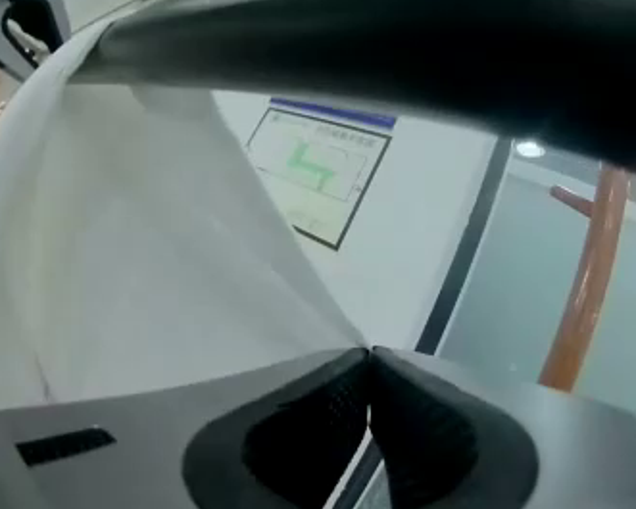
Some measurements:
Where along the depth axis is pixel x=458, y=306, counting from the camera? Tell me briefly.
658 mm, roughly.
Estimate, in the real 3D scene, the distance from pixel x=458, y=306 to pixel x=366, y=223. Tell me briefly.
Best guess: 388 mm.
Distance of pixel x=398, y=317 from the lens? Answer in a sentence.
It's roughly 401 mm from the lens.
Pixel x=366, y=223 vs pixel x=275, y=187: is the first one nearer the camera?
yes
